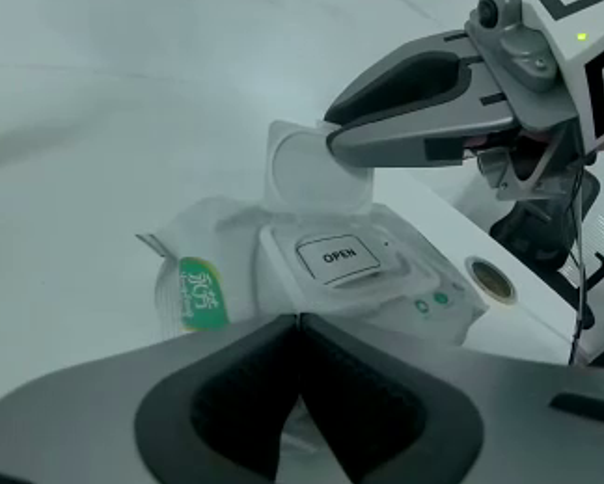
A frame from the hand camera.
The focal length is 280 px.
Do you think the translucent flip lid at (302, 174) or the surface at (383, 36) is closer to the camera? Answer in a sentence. The translucent flip lid at (302, 174) is the nearer one.
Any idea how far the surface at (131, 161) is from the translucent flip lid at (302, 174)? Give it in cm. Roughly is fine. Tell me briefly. Approximately 18 centimeters.
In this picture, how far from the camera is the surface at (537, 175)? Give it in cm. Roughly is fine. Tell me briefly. 13 centimeters from the camera.
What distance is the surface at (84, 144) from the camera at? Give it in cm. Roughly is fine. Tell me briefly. About 22 centimeters from the camera.
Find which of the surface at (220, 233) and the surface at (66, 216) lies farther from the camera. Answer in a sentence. The surface at (66, 216) is further away.
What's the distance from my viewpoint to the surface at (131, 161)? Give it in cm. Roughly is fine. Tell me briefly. Roughly 23 centimeters from the viewpoint.
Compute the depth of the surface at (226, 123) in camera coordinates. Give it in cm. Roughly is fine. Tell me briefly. Somewhere near 36 centimeters.
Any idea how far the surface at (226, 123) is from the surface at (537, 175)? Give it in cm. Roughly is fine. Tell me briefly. About 36 centimeters.
